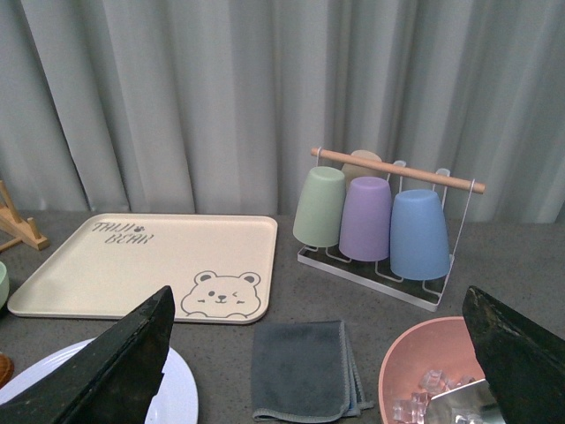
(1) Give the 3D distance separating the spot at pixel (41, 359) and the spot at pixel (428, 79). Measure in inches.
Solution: 28.5in
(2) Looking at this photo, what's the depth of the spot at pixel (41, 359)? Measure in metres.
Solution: 0.441m
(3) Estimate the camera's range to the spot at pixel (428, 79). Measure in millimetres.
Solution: 615mm
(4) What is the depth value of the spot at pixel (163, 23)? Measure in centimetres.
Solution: 56.8cm
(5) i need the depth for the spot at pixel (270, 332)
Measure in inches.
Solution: 18.1in
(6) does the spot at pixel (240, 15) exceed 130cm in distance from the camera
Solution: nope
